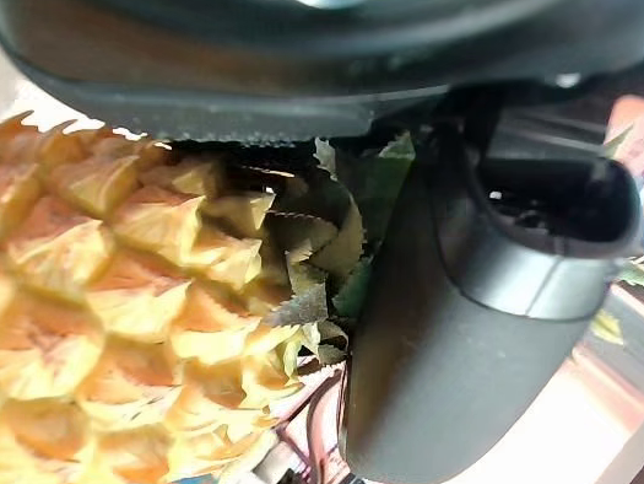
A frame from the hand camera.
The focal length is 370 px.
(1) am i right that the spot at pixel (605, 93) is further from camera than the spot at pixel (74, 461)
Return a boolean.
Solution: False
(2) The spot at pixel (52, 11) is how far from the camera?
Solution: The spot at pixel (52, 11) sits about 45mm away.
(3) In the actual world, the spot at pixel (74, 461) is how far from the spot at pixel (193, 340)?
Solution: Around 36mm.
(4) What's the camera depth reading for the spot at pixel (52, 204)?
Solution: Roughly 81mm.
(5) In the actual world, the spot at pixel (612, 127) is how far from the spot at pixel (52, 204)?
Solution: Around 101mm.
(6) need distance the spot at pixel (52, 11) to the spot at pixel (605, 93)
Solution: About 69mm apart.
